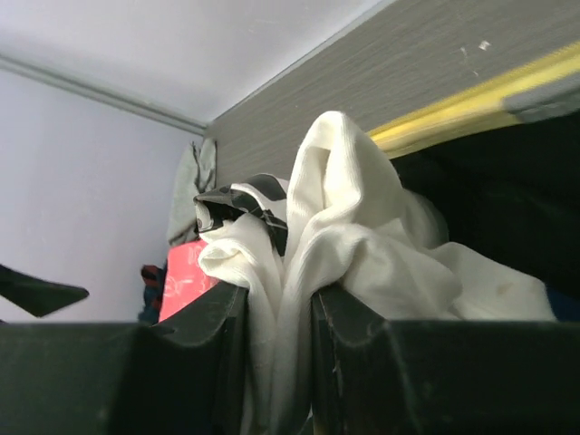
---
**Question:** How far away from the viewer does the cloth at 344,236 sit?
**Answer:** Seen from the camera, the cloth at 344,236 lies at a depth of 11.4 centimeters.

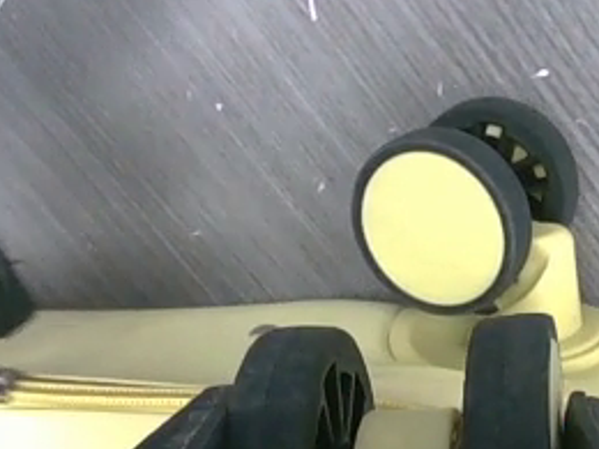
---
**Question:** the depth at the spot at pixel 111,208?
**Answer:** The estimated depth of the spot at pixel 111,208 from the camera is 35.7 centimeters.

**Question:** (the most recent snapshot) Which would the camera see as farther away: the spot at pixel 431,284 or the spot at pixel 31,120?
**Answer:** Between the spot at pixel 431,284 and the spot at pixel 31,120, the object deeper in the scene is the spot at pixel 31,120.

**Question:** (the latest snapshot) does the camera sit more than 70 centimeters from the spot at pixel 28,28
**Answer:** nope

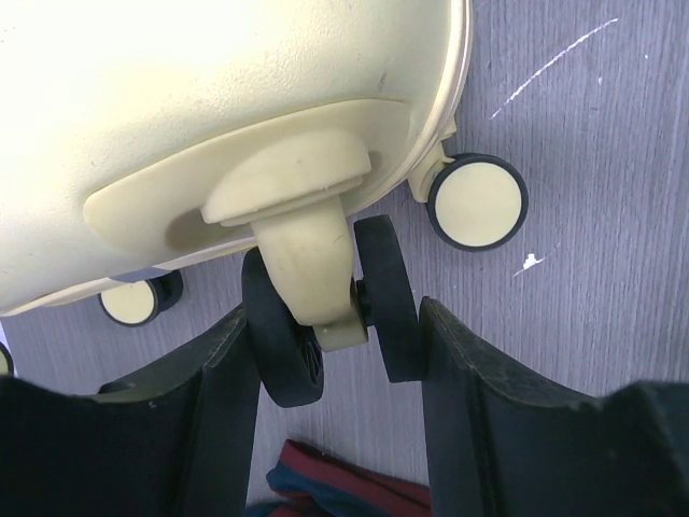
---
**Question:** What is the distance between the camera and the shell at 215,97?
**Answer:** The depth at the shell at 215,97 is 8.0 centimeters.

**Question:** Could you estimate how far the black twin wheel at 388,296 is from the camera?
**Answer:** The depth of the black twin wheel at 388,296 is 12.0 centimeters.

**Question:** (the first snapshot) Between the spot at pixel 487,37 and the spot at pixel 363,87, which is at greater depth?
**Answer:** Of the spot at pixel 487,37 and the spot at pixel 363,87, the one with the larger depth is the spot at pixel 363,87.

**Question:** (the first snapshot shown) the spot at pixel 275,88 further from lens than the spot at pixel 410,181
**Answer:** yep

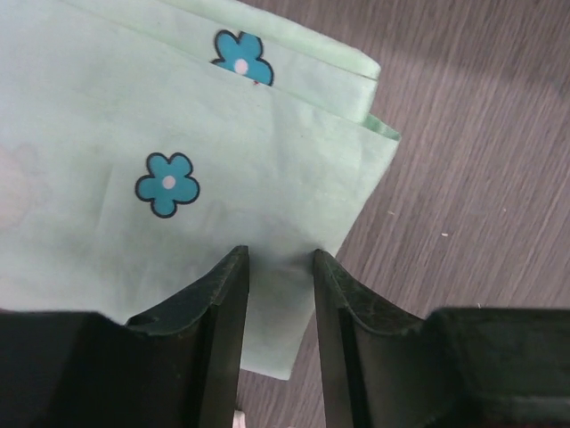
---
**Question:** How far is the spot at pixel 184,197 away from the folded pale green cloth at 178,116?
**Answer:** The spot at pixel 184,197 and the folded pale green cloth at 178,116 sit about 3.2 centimeters from each other.

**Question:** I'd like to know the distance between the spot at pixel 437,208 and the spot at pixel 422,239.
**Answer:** The direct distance between the spot at pixel 437,208 and the spot at pixel 422,239 works out to 1.5 centimeters.

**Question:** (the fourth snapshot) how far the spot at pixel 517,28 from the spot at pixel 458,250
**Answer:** The direct distance between the spot at pixel 517,28 and the spot at pixel 458,250 works out to 9.1 centimeters.

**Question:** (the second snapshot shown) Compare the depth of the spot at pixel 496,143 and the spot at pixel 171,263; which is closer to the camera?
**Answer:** The nearer to the camera, of the spot at pixel 496,143 and the spot at pixel 171,263, is the spot at pixel 496,143.

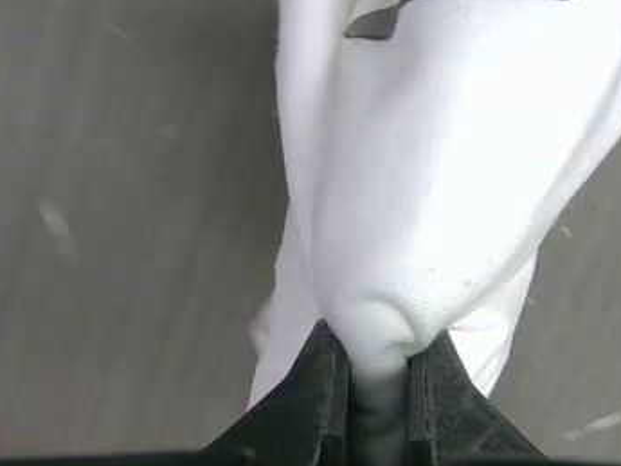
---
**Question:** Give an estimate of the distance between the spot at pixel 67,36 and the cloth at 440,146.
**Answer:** The real-world distance between the spot at pixel 67,36 and the cloth at 440,146 is approximately 22.0 centimeters.

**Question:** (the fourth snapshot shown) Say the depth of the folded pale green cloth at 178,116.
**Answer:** The camera sees the folded pale green cloth at 178,116 at a depth of 13.3 centimeters.

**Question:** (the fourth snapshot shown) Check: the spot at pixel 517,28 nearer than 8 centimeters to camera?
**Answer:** nope

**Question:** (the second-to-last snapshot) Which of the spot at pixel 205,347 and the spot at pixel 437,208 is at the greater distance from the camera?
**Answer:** Between the spot at pixel 205,347 and the spot at pixel 437,208, the greater distance from the camera belongs to the spot at pixel 437,208.

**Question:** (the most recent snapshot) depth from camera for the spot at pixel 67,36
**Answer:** The depth of the spot at pixel 67,36 is 28.4 centimeters.

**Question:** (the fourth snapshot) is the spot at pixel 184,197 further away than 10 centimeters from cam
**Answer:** yep

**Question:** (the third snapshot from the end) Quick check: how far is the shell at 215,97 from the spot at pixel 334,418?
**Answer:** The direct distance between the shell at 215,97 and the spot at pixel 334,418 works out to 33.6 centimeters.

